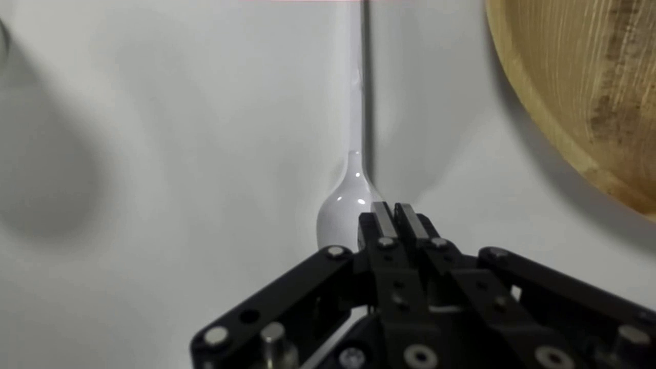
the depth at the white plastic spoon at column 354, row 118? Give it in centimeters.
17.0 cm.
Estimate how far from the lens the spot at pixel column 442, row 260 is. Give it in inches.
4.5 in.
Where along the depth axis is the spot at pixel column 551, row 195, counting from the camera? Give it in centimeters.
17.3 cm.
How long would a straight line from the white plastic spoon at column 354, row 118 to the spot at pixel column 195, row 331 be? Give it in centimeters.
15.1 cm.
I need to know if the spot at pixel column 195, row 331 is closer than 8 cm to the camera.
No.
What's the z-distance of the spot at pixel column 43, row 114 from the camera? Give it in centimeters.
17.9 cm.
